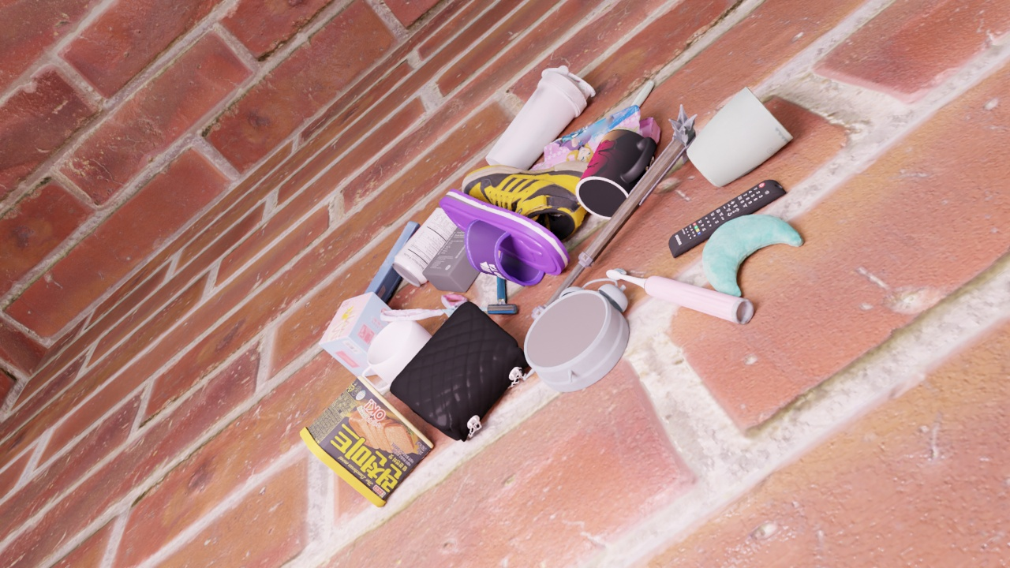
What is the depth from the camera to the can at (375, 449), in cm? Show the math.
Edges: (328, 406), (404, 479)
Real size across the view ≈ 13.1 cm
Size in the image = √((404 − 328)² + (479 − 406)²) = 105 px
Focal length ≈ 720 px
Depth = focal length × real size / size in the image = 720 × 13.1 / 105 = 89.8 cm
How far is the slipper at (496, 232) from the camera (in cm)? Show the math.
Edges: (440, 207), (568, 257)
Real size across the view ≈ 19.9 cm
Size in the image = √((568 − 440)² + (257 − 207)²) = 137 px
Depth = focal length × real size / size in the image = 720 × 19.9 / 137 = 104.6 cm
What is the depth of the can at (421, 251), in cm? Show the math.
Edges: (450, 219), (403, 278)
Real size across the view ≈ 13.1 cm
Size in the image = √((450 − 403)² + (278 − 219)²) = 75 px
Depth = focal length × real size / size in the image = 720 × 13.1 / 75 = 125.8 cm
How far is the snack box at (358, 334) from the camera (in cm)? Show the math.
Edges: (377, 295), (338, 361)
Real size across the view ≈ 12.2 cm
Size in the image = √((377 − 338)² + (361 − 295)²) = 77 px
Depth = focal length × real size / size in the image = 720 × 12.2 / 77 = 114.1 cm
